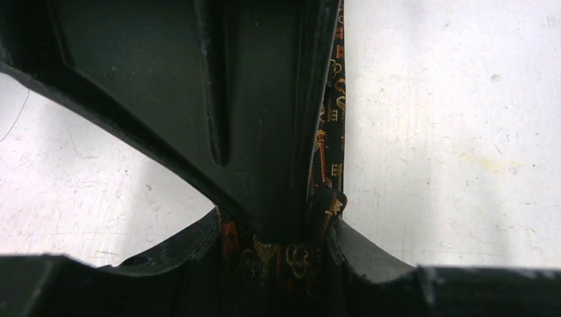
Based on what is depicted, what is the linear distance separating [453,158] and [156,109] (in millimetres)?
142

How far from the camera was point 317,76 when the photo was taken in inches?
2.60

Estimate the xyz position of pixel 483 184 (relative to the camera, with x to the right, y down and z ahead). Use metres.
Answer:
(0.099, 0.013, 0.152)

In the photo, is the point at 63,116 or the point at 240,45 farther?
the point at 63,116

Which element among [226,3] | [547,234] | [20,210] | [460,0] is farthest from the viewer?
[460,0]

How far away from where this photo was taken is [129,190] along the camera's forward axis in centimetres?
16.5

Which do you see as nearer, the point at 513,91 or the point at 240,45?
the point at 240,45

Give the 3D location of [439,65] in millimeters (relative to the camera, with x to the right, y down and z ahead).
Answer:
(89, -52, 178)

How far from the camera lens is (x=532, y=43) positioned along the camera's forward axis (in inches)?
7.04

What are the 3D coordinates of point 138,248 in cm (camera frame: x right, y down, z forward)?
(-6.8, 4.3, 15.4)

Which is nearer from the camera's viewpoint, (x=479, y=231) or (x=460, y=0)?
(x=479, y=231)

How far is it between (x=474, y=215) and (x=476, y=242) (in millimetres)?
13

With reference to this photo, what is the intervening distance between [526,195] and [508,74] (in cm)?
6.9

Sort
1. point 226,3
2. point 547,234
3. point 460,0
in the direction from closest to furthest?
point 226,3, point 547,234, point 460,0

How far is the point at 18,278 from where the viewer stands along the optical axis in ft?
0.107

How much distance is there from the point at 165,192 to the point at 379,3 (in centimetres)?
16.7

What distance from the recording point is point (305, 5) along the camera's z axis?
2.40 inches

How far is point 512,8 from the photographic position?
0.619 feet

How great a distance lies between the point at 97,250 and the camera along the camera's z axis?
0.155m

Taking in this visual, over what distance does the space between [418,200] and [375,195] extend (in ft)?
0.066

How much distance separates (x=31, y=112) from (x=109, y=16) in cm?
16.5

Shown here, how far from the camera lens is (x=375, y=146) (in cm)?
16.4

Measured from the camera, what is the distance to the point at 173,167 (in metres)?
0.081
